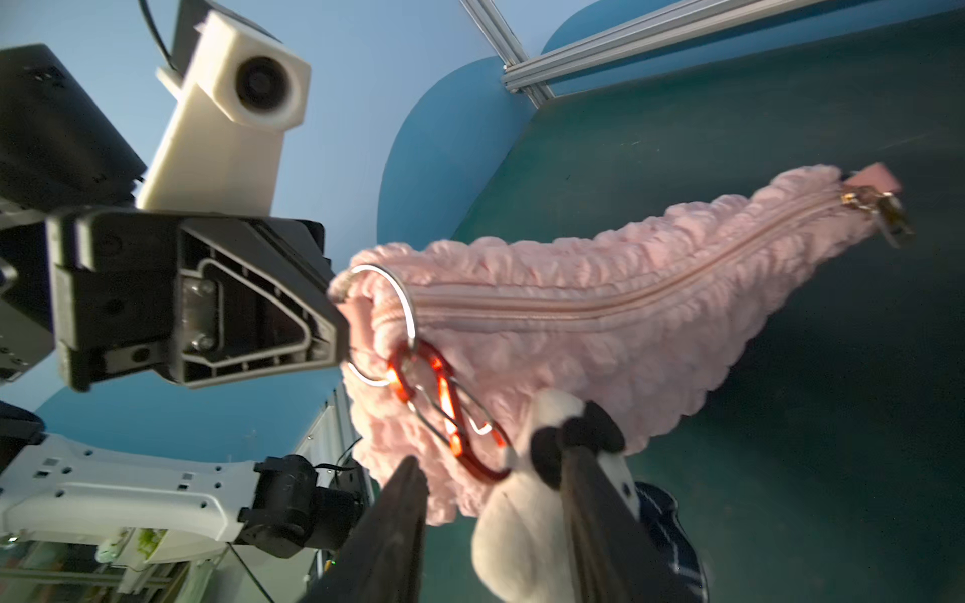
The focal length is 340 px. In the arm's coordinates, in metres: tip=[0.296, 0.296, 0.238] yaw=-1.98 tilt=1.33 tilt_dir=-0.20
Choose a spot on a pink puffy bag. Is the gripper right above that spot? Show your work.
Pink puffy bag: at (621, 319)
Spot straight below the gripper: (501, 488)
Offset right in the picture ~ 0.039 m
Offset up in the picture ~ 0.066 m
Picture right, in the arm's axes = (cos(yaw), sin(yaw)) = (cos(-1.98), sin(-1.98)) = (-0.398, -0.917)
Picture up, in the arm's axes = (-sin(yaw), cos(yaw)) = (0.917, -0.398)
Move = offset right * picture right + offset up * picture up = 0.039 * (-0.398, -0.917) + 0.066 * (0.917, -0.398) = (0.045, -0.062) m
New position = tip + move = (0.296, 0.296) + (0.045, -0.062) = (0.341, 0.234) m
Length of the move = sqrt(0.045**2 + (-0.062)**2) = 0.077 m
Lined up (within 0.02 m)? 0.077 >= 0.02, so no
